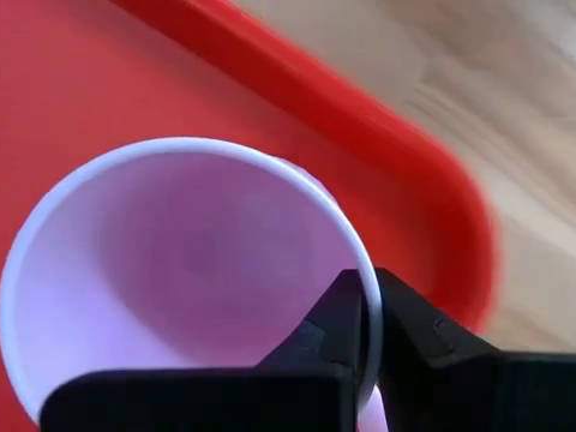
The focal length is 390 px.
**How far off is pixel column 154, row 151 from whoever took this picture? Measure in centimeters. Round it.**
Measured from the camera, pixel column 154, row 151 is 9 centimeters away.

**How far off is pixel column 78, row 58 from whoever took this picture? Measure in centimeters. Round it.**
Measured from the camera, pixel column 78, row 58 is 17 centimeters away.

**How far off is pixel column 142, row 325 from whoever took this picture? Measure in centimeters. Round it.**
Measured from the camera, pixel column 142, row 325 is 13 centimeters away.

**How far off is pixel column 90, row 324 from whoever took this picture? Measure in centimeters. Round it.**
Measured from the camera, pixel column 90, row 324 is 12 centimeters away.

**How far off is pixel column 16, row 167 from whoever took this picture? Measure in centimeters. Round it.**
Measured from the camera, pixel column 16, row 167 is 18 centimeters away.

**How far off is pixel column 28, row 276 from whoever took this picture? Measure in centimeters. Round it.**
Measured from the camera, pixel column 28, row 276 is 10 centimeters away.

